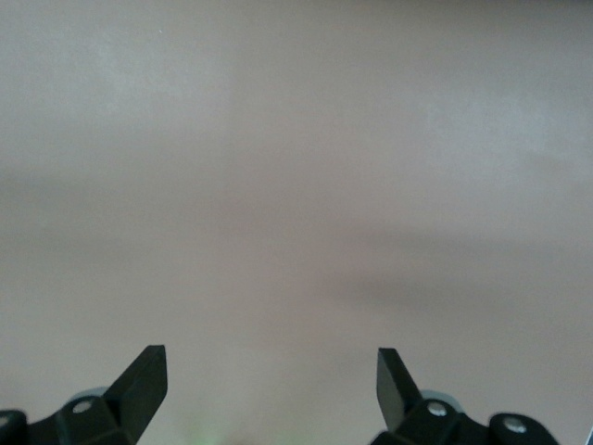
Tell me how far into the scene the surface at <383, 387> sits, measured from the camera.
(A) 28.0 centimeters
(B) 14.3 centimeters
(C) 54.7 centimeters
B
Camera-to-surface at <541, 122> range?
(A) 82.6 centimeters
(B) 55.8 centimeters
B
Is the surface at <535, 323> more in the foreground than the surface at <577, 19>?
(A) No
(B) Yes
A
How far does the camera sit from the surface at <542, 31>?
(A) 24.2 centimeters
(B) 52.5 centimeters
B
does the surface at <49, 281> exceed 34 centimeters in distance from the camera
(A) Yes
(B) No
A
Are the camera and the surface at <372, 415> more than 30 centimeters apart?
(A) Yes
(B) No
A
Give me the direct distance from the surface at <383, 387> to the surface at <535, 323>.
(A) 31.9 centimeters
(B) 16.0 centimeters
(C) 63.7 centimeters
C
